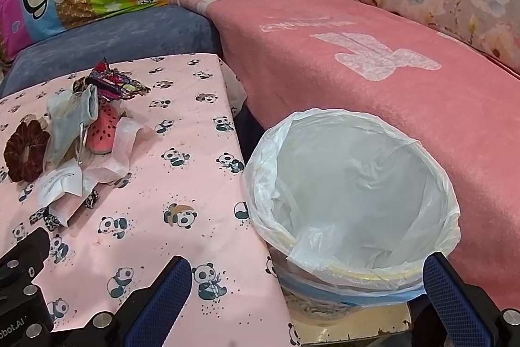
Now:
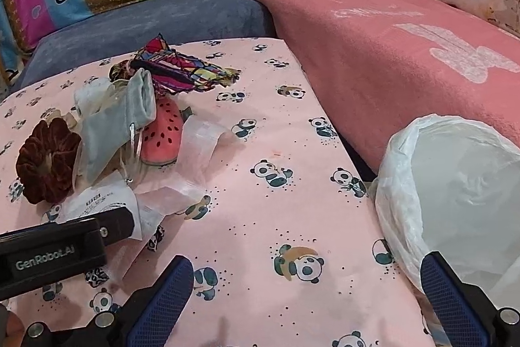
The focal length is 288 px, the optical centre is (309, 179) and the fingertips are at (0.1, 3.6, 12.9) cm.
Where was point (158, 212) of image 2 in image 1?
[93, 180]
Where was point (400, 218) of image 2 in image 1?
[254, 184]
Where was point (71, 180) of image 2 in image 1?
[42, 165]
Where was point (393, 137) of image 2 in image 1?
[271, 128]
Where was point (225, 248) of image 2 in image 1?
[134, 205]
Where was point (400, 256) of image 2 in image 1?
[251, 212]
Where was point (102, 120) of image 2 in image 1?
[64, 122]
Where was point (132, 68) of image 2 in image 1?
[86, 84]
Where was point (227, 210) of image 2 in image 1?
[140, 181]
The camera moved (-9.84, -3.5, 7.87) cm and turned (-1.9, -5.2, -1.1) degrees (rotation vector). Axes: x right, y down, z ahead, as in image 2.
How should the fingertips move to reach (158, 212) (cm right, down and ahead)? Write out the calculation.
Same point in image 1: (93, 180)
Lens distortion: too large to triangulate
Estimated depth: about 18.8 cm
Right of the camera: about -11.0 cm
Down from the camera: about 2.4 cm
From the fingertips = (right, down, depth) - fingertips = (-11.0, 2.4, 18.8) - (0.1, 3.6, 12.9) = (-11.1, -1.2, 5.9) cm
Would the fingertips close on that exact spot? no
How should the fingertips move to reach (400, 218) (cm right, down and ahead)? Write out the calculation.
Same point in image 1: (254, 184)
Lens distortion: small
Corrected for the turn = (254, 184) rotated by (1.9, 5.2, 1.1) degrees = (281, 174)
Shift in x = 281 - 400 = -119 px
Pixels from centre = 281 - 309 = -28 px
Depth = (focal length * move right - pixels from centre * move ahead) / shift = (288 * (-9.84) - (-28) * 7.87) / (-119) = (-2833.92 - (-220.36)) / (-119) = -2613.56 / (-119) = 22.0 cm
Right of the camera: about 7.3 cm
Down from the camera: about 3.1 cm
From the fingertips = (right, down, depth) - fingertips = (7.3, 3.1, 22.0) - (0.1, 3.6, 12.9) = (7.2, -0.5, 9.1) cm
Would the fingertips close on that exact spot? no
